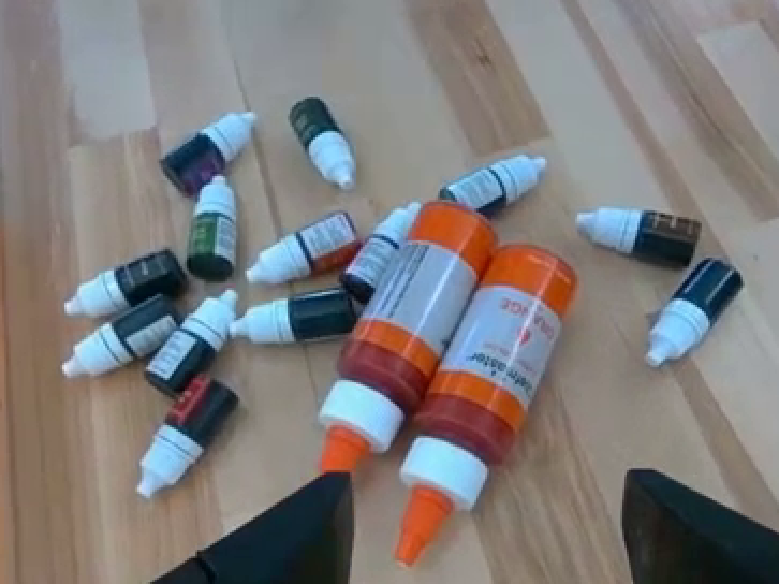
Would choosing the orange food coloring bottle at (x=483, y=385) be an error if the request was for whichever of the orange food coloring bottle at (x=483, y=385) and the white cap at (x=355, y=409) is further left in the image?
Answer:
yes
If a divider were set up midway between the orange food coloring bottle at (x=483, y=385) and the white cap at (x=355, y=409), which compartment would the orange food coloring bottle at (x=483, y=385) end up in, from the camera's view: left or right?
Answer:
right
